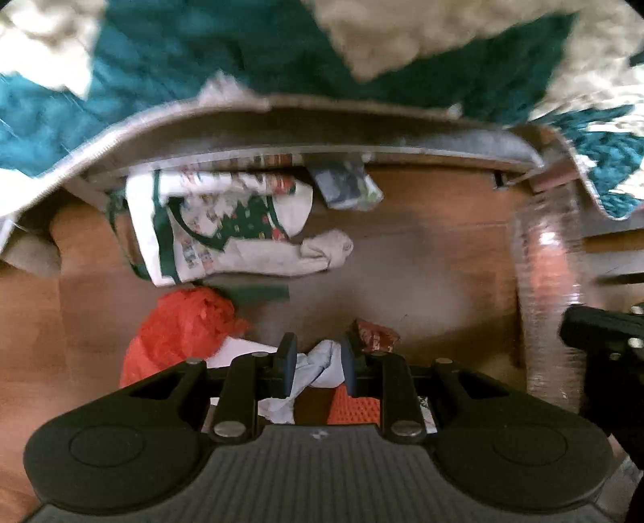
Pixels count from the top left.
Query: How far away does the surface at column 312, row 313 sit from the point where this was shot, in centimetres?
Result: 34.3 centimetres
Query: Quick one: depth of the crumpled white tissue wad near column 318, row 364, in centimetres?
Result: 30.7 centimetres
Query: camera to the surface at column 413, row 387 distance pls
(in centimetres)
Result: 7.8 centimetres
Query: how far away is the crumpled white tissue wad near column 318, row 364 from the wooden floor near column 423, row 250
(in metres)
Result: 0.201 metres
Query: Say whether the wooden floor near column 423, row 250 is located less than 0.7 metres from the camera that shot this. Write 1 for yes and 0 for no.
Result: 1
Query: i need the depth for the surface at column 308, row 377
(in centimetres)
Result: 30.0 centimetres
